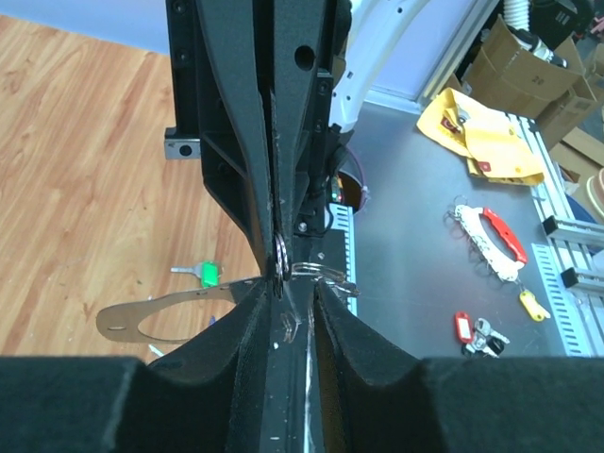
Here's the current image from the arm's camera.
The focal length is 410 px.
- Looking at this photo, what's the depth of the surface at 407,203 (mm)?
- 707 millimetres
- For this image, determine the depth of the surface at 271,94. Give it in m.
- 0.149 metres
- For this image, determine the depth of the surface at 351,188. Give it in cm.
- 69.0 centimetres
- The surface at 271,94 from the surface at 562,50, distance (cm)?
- 206.3 centimetres
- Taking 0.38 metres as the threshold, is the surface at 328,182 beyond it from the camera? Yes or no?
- Yes
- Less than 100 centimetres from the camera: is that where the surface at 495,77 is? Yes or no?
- No
